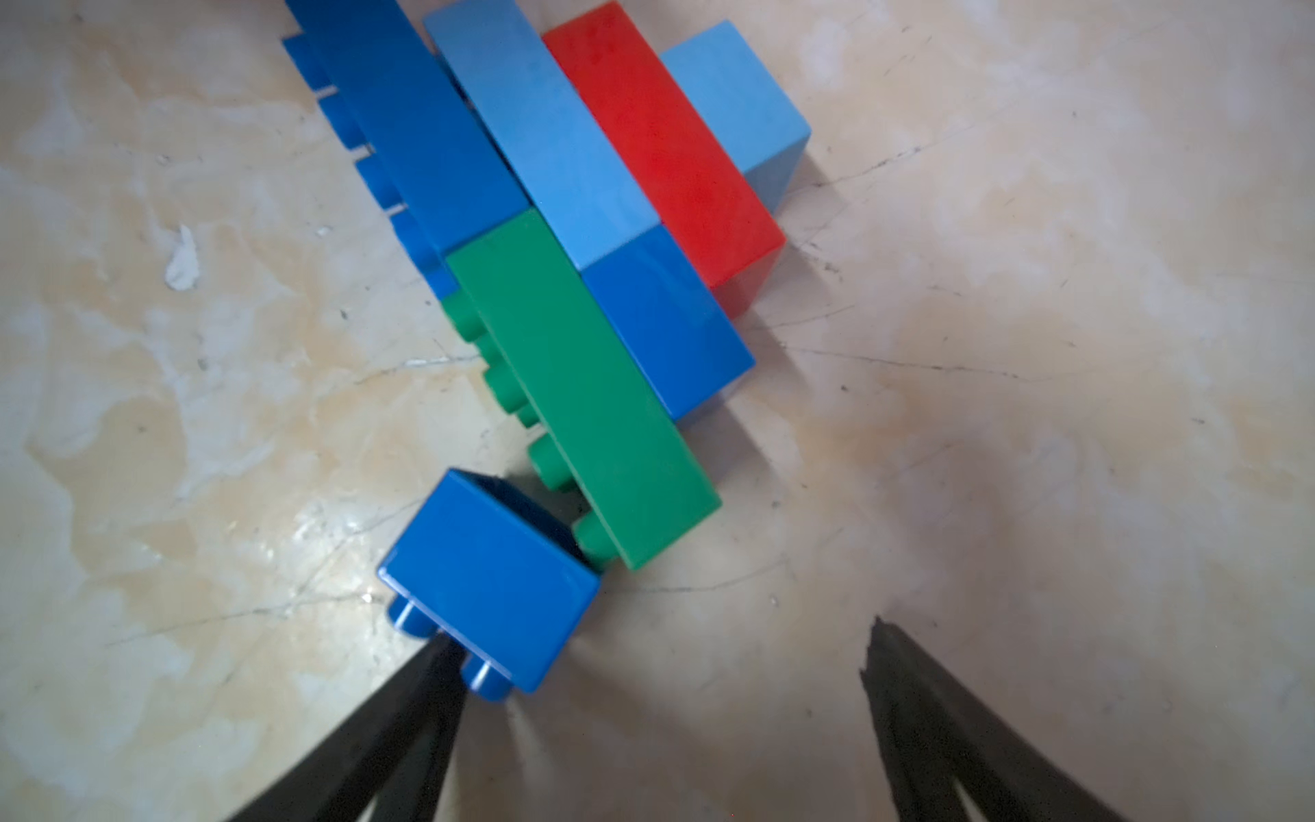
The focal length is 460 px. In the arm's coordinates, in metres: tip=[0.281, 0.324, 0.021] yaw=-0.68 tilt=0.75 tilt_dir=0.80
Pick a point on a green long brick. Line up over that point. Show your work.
Green long brick: at (564, 378)
Where the gripper would land: (660, 657)
Error right in the image ≈ -0.021 m
Error up in the image ≈ 0.050 m
Image right, in the arm's axes = (cos(yaw), sin(yaw)) = (cos(-0.68), sin(-0.68)) = (0.778, -0.629)
Image up, in the arm's axes = (-sin(yaw), cos(yaw)) = (0.629, 0.778)
Move = error right × image right + error up × image up = -0.021 × (0.778, -0.629) + 0.050 × (0.629, 0.778) = (0.015, 0.052) m
Target = tip + move = (0.281, 0.324) + (0.015, 0.052) = (0.296, 0.376) m
Length of the move = √(0.015² + 0.052²) = 0.054 m
Lined up to begin with (within 0.02 m)? 0.054 ≥ 0.02, so no
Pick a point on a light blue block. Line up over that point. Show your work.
Light blue block: at (568, 166)
Where the gripper would land: (660, 657)
Error right in the image ≈ -0.022 m
Error up in the image ≈ 0.091 m
Image right, in the arm's axes = (cos(yaw), sin(yaw)) = (cos(-0.68), sin(-0.68)) = (0.778, -0.629)
Image up, in the arm's axes = (-sin(yaw), cos(yaw)) = (0.629, 0.778)
Move = error right × image right + error up × image up = -0.022 × (0.778, -0.629) + 0.091 × (0.629, 0.778) = (0.040, 0.085) m
Target = tip + move = (0.281, 0.324) + (0.040, 0.085) = (0.321, 0.409) m
Length of the move = √(0.040² + 0.085²) = 0.094 m
Lined up to begin with (within 0.02 m)? 0.094 ≥ 0.02, so no
